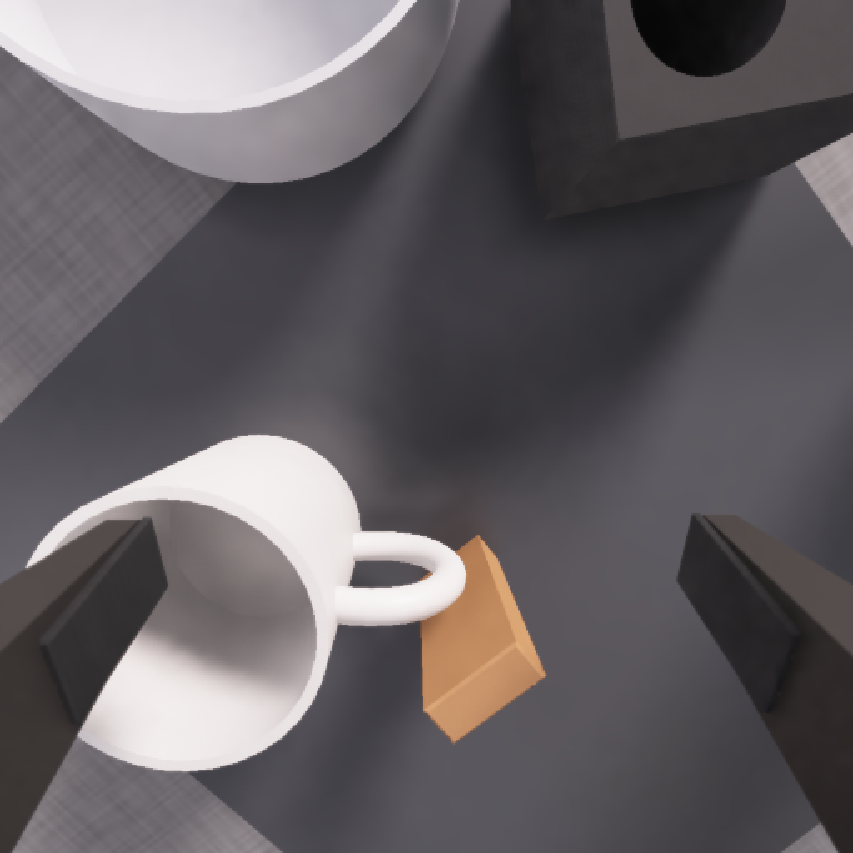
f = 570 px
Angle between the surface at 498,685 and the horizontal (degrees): 0
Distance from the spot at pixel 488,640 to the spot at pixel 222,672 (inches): 4
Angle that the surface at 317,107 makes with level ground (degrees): 90
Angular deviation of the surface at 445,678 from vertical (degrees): 0
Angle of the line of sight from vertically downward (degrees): 7
